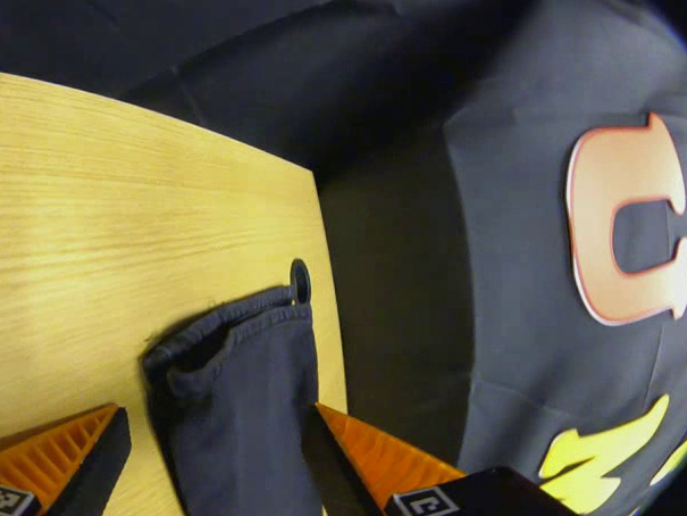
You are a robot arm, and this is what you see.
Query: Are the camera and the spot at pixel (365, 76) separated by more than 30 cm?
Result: Yep.
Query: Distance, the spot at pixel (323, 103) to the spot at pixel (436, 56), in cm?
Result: 17.6 cm.
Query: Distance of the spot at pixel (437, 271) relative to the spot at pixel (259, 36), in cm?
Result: 40.4 cm.
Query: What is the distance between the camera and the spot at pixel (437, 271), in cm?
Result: 43.2 cm.
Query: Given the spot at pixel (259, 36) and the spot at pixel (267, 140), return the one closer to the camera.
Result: The spot at pixel (259, 36).
